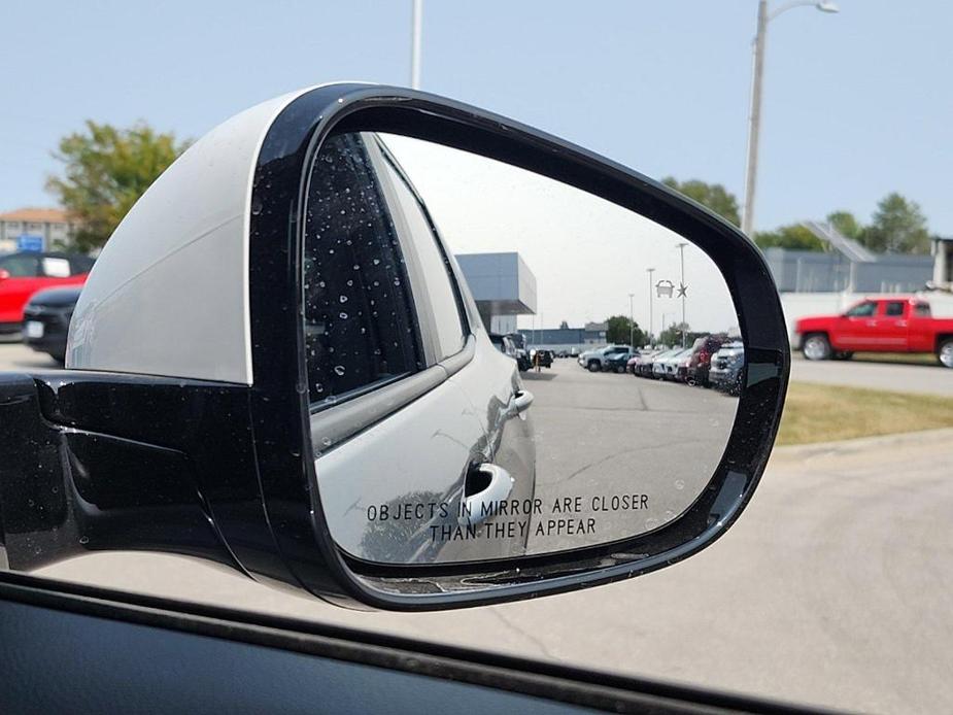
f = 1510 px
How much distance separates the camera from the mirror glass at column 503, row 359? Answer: 0.627 meters
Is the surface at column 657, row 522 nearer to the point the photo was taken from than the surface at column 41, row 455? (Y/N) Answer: N
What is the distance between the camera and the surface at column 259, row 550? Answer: 0.528 meters
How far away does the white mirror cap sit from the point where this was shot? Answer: 0.553 meters
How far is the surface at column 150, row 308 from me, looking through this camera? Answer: 0.564 meters
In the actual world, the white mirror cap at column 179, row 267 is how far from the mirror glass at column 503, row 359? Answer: 0.145 meters
